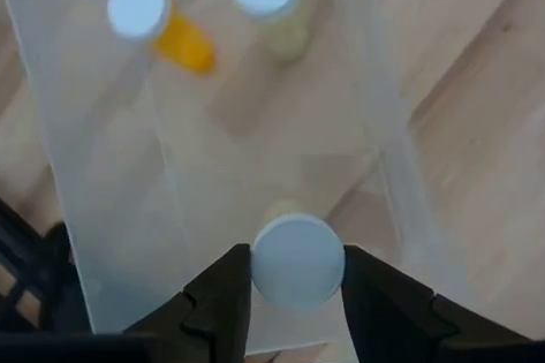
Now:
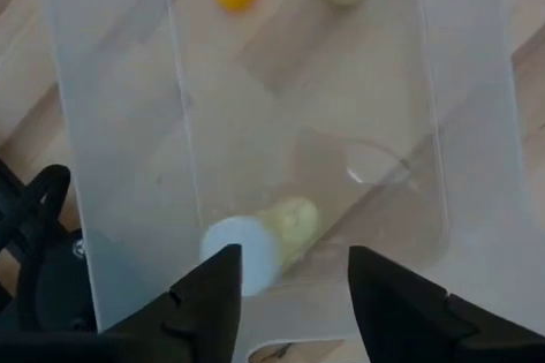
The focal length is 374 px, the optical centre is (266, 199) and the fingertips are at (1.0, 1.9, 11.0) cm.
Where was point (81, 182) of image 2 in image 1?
[74, 229]
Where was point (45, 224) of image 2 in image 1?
[57, 267]
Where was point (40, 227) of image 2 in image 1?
[54, 270]
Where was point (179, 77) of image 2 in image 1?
[157, 133]
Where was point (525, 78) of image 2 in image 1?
[451, 102]
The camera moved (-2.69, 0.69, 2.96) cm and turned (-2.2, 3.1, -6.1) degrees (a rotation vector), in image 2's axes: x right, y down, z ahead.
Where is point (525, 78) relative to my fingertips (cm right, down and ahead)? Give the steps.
Same point in image 1: (451, 102)
Lens distortion: small
With the camera's turn undone = (451, 102) rotated by (2.2, -3.1, 6.1) degrees = (438, 108)
Shift in x = 438 - 525 = -87 px
Pixels from centre = 438 - 266 = 172 px
Depth = (focal length * move right - pixels from centre * move ahead) / shift = (374 * (-2.69) - 172 * 2.96) / (-87) = (-1006.06 - 509.12) / (-87) = -1515.18 / (-87) = 17.4 cm
Right of the camera ≈ 12.2 cm
Down from the camera ≈ -5.7 cm
Offset = (right, down, depth) - fingertips = (12.2, -5.7, 17.4) - (1.0, 1.9, 11.0) = (11.2, -7.6, 6.4) cm
Between the fingers? no
